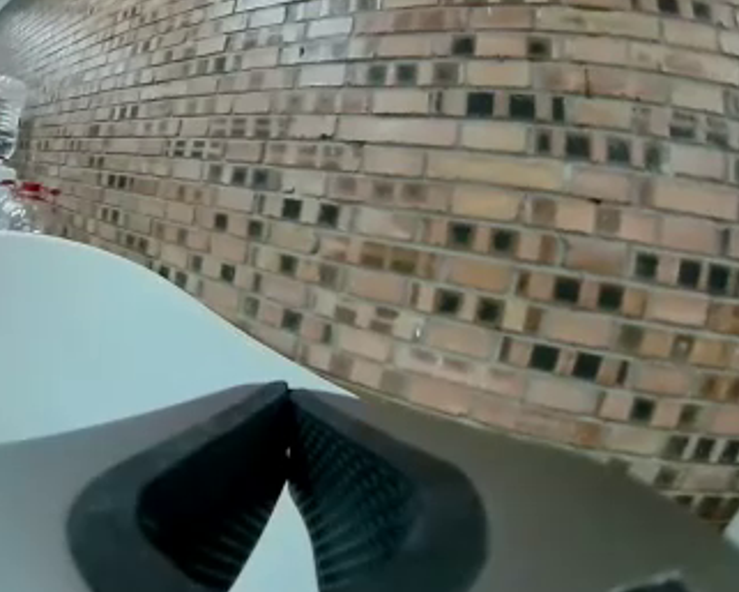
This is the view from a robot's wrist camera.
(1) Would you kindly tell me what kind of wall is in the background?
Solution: A patterned brick wall
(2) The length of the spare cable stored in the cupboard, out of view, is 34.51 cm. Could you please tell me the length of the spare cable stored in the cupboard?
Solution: The spare cable is 34.51 cm long.
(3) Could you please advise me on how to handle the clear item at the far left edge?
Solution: Grip it gently around its sides and keep it upright, as it looks like thin, clear plastic that could be squashed.
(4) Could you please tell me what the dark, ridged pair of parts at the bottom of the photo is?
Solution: It is the pair of fingers of the gripper.
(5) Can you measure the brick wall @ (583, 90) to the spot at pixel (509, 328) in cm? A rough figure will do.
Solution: 43 centimetres
